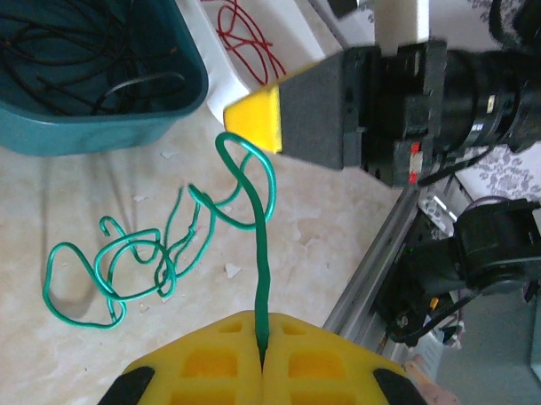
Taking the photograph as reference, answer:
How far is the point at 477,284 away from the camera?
36.2cm

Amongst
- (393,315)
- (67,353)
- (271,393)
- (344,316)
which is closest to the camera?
(271,393)

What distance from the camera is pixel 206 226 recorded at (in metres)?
0.30

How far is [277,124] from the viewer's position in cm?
17.7

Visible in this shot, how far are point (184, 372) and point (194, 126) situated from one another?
0.975 feet

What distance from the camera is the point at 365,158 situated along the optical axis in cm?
19.2

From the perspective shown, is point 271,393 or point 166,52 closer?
point 271,393

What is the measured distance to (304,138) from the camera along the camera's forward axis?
0.590ft

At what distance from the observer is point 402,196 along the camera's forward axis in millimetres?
527

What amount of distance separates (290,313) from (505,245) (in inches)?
8.67

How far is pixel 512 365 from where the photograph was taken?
20.69 inches

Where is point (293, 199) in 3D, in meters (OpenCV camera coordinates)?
(0.025, -0.003, 0.380)

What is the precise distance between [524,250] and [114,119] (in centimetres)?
37.0

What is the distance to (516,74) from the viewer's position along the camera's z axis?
0.617 feet

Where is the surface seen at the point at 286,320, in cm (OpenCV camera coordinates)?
(0.4, 2.9, 8.5)

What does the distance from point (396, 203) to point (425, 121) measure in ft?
1.21

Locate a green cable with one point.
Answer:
(262, 254)

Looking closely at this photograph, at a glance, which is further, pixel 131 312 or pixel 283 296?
pixel 283 296
